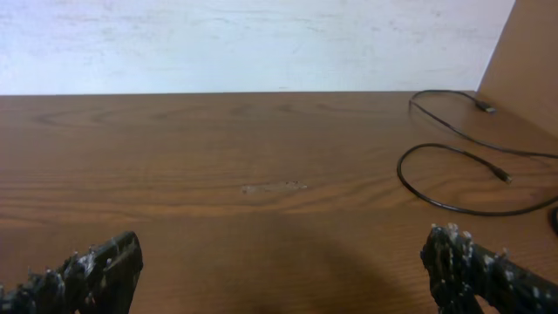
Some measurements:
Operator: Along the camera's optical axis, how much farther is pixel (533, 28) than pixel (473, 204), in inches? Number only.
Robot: 7.4
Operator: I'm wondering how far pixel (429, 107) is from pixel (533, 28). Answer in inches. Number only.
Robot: 9.0
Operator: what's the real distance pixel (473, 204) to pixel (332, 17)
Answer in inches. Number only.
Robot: 15.8
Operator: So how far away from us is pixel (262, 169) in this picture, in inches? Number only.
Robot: 15.2
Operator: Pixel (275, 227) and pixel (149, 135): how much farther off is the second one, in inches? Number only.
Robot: 5.6
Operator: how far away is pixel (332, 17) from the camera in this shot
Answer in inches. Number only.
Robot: 21.1
